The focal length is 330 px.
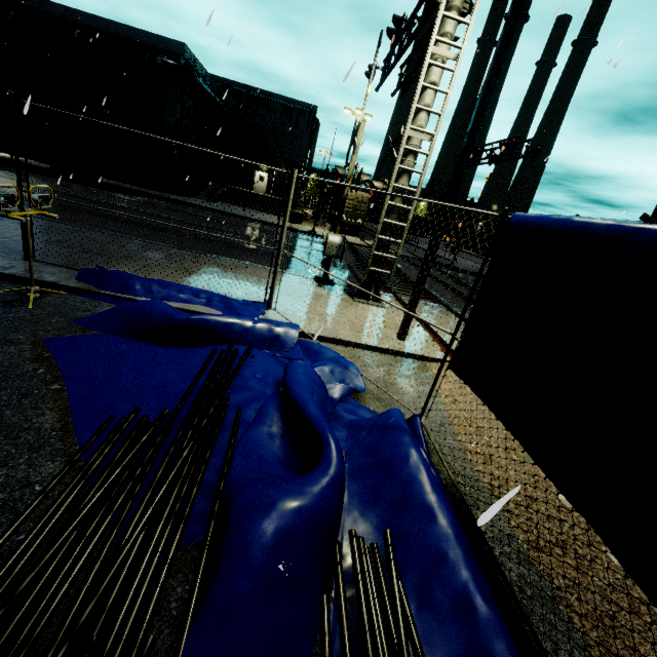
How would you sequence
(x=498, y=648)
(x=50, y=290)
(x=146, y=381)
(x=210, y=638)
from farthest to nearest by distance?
1. (x=50, y=290)
2. (x=146, y=381)
3. (x=498, y=648)
4. (x=210, y=638)

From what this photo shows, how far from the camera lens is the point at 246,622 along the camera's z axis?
2068 mm

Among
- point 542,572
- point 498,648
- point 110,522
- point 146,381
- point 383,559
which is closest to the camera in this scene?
point 498,648

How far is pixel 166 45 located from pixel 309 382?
31.3 m

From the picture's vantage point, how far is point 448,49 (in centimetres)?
824

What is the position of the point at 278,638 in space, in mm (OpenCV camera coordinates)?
(-317, 1973, 2094)

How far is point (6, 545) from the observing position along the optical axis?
2.40 metres

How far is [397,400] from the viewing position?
208 inches

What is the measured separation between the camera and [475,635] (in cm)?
238

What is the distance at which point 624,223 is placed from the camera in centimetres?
244

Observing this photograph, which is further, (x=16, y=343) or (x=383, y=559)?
(x=16, y=343)

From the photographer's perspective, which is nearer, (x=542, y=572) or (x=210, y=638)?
(x=210, y=638)

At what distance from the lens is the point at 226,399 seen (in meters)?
4.27

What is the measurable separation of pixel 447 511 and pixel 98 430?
11.9 feet

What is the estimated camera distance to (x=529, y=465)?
4.59m

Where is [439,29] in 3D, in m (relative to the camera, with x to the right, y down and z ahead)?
(2.77, -7.43, 8.16)

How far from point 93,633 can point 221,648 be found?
755mm

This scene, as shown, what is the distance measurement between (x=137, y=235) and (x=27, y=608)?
42.5 ft

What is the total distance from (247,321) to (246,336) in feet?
0.90

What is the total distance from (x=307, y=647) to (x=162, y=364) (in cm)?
386

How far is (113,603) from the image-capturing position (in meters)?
2.10

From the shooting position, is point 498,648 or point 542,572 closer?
point 498,648

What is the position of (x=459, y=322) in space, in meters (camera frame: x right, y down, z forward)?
(1.75, -0.08, 4.39)
